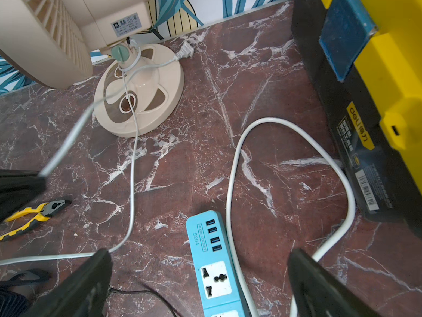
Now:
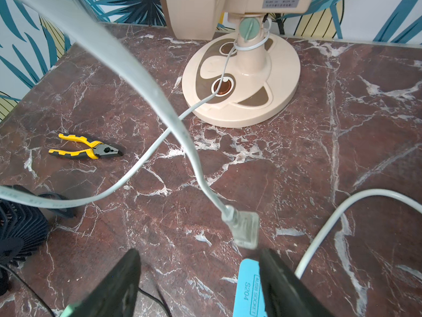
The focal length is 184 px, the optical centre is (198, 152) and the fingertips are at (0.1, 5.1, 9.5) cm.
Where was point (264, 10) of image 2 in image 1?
[120, 37]
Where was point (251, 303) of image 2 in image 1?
[201, 244]
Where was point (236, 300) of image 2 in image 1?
[192, 249]
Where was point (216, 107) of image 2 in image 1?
[130, 121]
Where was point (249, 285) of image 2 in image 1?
[196, 234]
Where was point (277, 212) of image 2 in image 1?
[202, 174]
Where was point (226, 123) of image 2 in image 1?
[143, 129]
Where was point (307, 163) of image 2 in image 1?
[209, 128]
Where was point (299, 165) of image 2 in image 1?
[205, 133]
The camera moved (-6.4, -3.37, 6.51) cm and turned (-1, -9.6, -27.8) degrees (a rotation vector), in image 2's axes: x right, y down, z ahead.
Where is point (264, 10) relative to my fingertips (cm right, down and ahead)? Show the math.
Match in image 1: (120, 37)
Lens distortion: small, but non-square pixels can throw off triangulation
Depth ≈ 22.9 cm
Right of the camera ≈ 8.2 cm
Down from the camera ≈ -16.6 cm
Offset = (right, down, depth) - fingertips = (8.2, -16.6, 22.9) - (0.1, 5.1, 9.5) = (8.1, -21.7, 13.4) cm
Between the fingers? no
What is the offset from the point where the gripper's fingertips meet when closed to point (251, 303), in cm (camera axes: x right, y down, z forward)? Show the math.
Match in image 1: (201, 244)
Lens distortion: small
Without the rotation = (201, 244) rotated by (1, 9.6, 27.8) degrees = (188, 238)
Shift in y = 238 - 303 = -65 px
Pixels from centre = 238 - 152 = 86 px
Depth = (focal length × move down - pixels from centre × move ahead) / shift = (184 × (-3.37) - 86 × 6.51) / (-65) = (-620.08 - 559.86) / (-65) = -1179.94 / (-65) = 18.2 cm
Right of the camera ≈ 5.3 cm
Down from the camera ≈ 13.9 cm
Offset = (right, down, depth) - fingertips = (5.3, 13.9, 18.2) - (0.1, 5.1, 9.5) = (5.2, 8.8, 8.7) cm
Between the fingers? no
